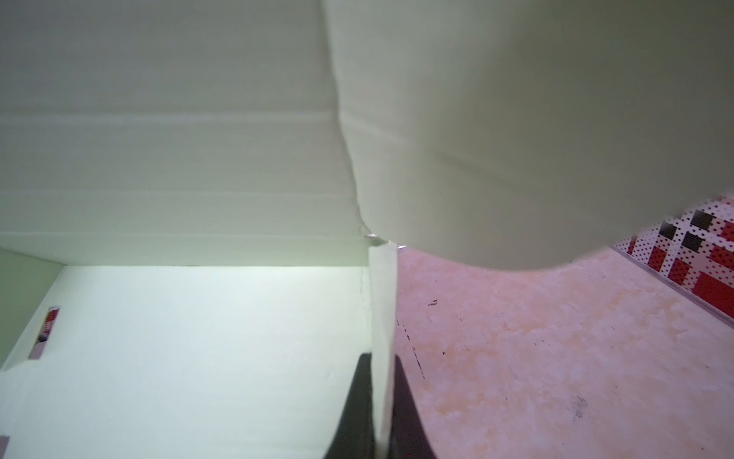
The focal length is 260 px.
Which object, the surface at x=92, y=411 or the surface at x=639, y=306, has more distance to the camera?
[A] the surface at x=92, y=411
[B] the surface at x=639, y=306
B

Which object, the surface at x=556, y=413 or the surface at x=416, y=428, has more distance to the camera?
[A] the surface at x=416, y=428
[B] the surface at x=556, y=413
B

Which object, the surface at x=168, y=301 or the surface at x=600, y=414, has more distance to the camera?
[A] the surface at x=168, y=301
[B] the surface at x=600, y=414
B

The surface at x=639, y=306 from the surface at x=416, y=428, distance?
[A] 93 centimeters
[B] 63 centimeters
[C] 29 centimeters
[D] 42 centimeters
D

How far into the scene is the surface at x=506, y=404, counting from the camera?
[A] 40 centimeters
[B] 27 centimeters
[C] 19 centimeters
B

What distance is there between the surface at x=556, y=413 and the surface at x=600, y=414?
[A] 2 centimeters
[B] 4 centimeters
B

Say how far the surface at x=168, y=301 is from the surface at x=506, y=404.
[A] 274 centimeters
[B] 32 centimeters
[C] 65 centimeters
[D] 134 centimeters
B

